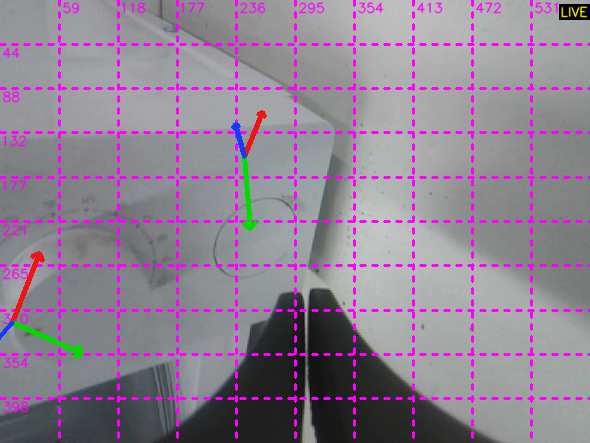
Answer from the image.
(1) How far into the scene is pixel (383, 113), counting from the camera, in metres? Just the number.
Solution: 0.167
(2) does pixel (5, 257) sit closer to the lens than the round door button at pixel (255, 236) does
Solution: Yes
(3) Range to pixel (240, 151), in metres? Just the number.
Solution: 0.149
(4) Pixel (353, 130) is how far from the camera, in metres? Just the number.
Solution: 0.182
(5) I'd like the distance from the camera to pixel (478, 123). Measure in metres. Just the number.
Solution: 0.138
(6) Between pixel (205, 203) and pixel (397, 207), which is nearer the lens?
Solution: pixel (205, 203)
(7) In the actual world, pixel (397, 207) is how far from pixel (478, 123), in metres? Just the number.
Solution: 0.045
